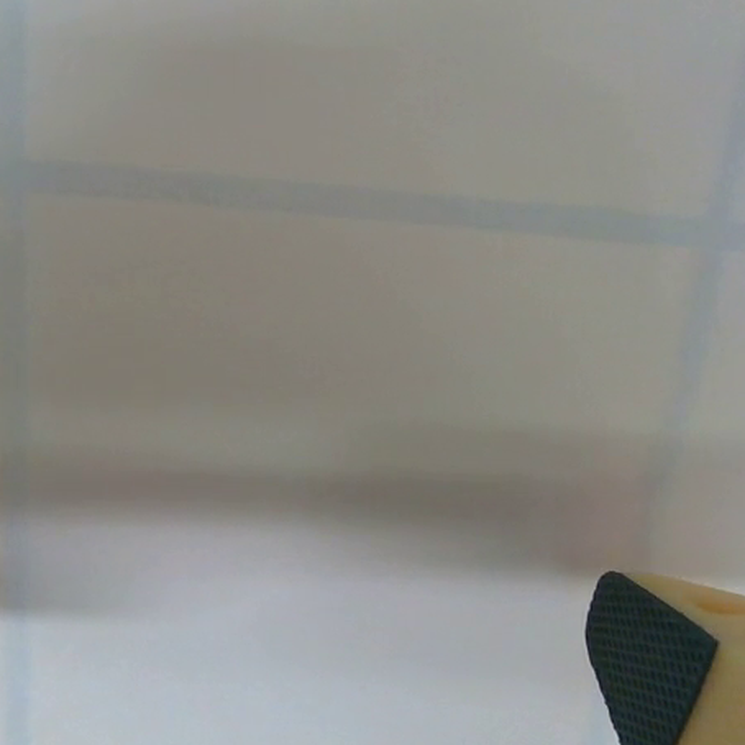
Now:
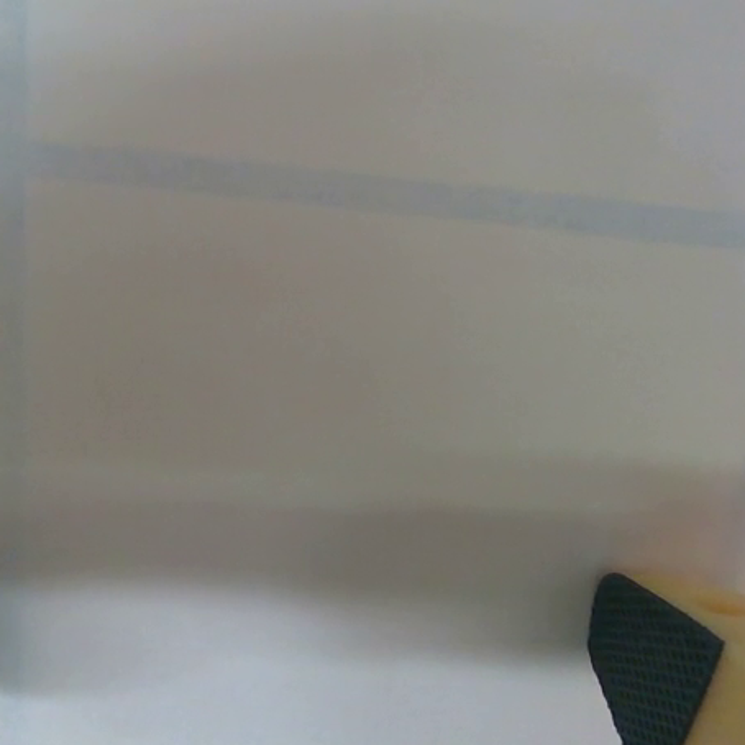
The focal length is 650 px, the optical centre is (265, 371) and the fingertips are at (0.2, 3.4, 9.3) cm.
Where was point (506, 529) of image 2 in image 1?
[470, 488]
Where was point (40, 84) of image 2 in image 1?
[37, 112]
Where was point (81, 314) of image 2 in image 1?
[82, 312]
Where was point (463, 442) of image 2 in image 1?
[428, 414]
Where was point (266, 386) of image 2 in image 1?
[252, 372]
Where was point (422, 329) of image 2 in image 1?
[389, 320]
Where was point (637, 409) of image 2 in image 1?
[574, 387]
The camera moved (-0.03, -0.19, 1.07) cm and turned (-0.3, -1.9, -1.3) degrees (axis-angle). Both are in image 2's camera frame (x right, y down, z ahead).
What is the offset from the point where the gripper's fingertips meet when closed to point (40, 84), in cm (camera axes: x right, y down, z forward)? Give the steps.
In image 1: (37, 112)
Lens distortion: small
With the camera's turn undone = (37, 112) rotated by (0.3, 1.9, 1.3) degrees = (66, 106)
Parallax in x = 66 - 40 = 26 px
Pixels from centre = 66 - 265 = -199 px
Depth = (focal length · move right - pixels from centre · move ahead) / parallax = (650 · (-0.03) - (-199) · 1.07) / 26 = (-19.5 - (-212.93)) / 26 = 193.43 / 26 = 7.4 cm
Right of the camera = (x - centre x) · depth / focal length = (40 - 265) · 7.4 / 650 = -2.6 cm
Down from the camera = (y - centre y) · depth / focal length = (84 - 371) · 7.4 / 650 = -3.3 cm
Offset = (right, down, depth) - fingertips = (-2.6, -3.3, 7.4) - (0.2, 3.4, 9.3) = (-2.8, -6.7, -1.9) cm
Between the fingers? no
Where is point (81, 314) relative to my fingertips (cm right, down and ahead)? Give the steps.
In image 1: (82, 312)
Lens distortion: small, but there's too little parallax to triangulate reliably
Depth by eye ≈ 8.1 cm
Right of the camera = (x - centre x) · depth / focal length = (81 - 265) · 8.1 / 650 = -2.3 cm
Down from the camera = (y - centre y) · depth / focal length = (314 - 371) · 8.1 / 650 = -0.7 cm
Offset = (right, down, depth) - fingertips = (-2.3, -0.7, 8.1) - (0.2, 3.4, 9.3) = (-2.5, -4.1, -1.2) cm
Between the fingers? no
